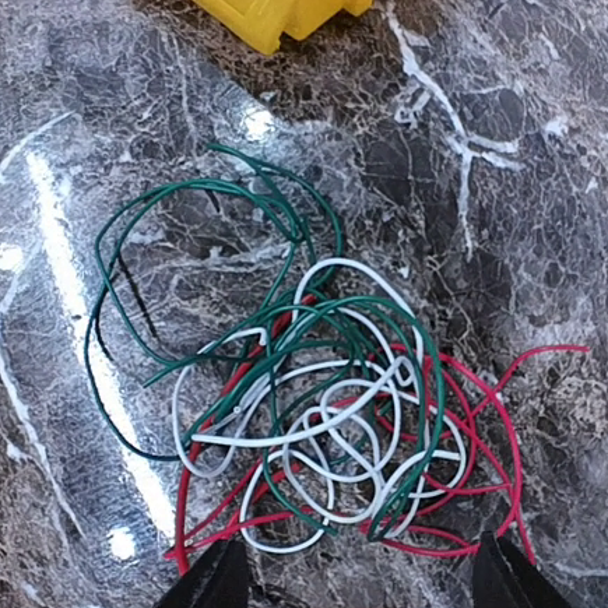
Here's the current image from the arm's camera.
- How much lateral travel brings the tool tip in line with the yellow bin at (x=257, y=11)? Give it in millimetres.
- left by 37 mm
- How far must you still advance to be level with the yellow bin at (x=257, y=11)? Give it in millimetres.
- around 118 mm
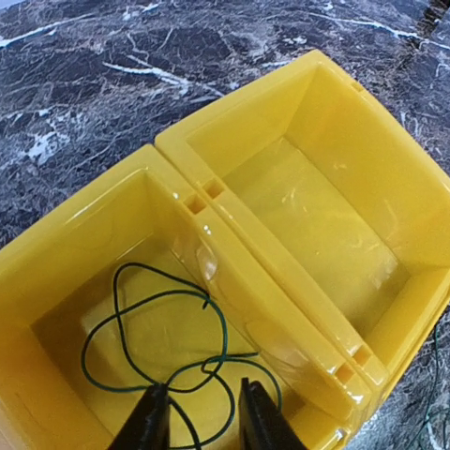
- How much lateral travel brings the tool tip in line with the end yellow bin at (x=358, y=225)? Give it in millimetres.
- right by 111 mm
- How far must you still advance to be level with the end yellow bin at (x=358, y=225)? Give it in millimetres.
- around 130 mm
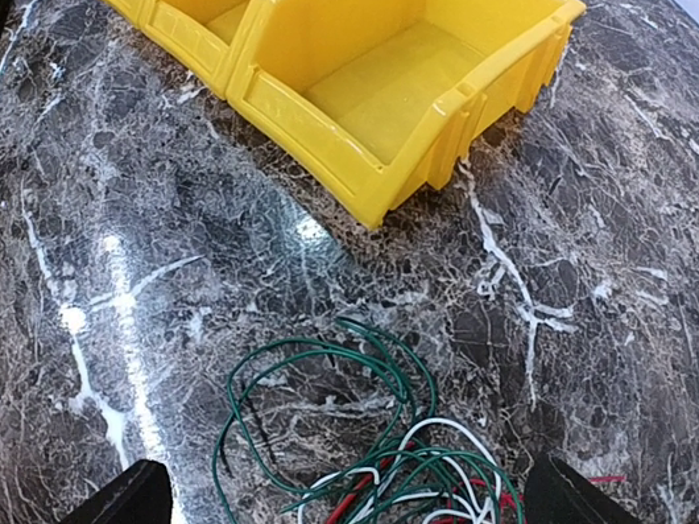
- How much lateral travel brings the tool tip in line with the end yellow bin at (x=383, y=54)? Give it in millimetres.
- right by 24 mm
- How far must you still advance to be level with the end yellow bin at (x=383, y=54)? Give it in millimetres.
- around 259 mm
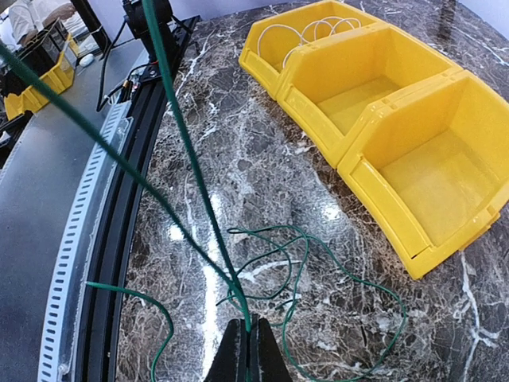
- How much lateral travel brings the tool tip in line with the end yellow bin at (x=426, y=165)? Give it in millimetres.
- right by 185 mm
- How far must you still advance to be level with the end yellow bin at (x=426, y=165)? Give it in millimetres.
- around 167 mm
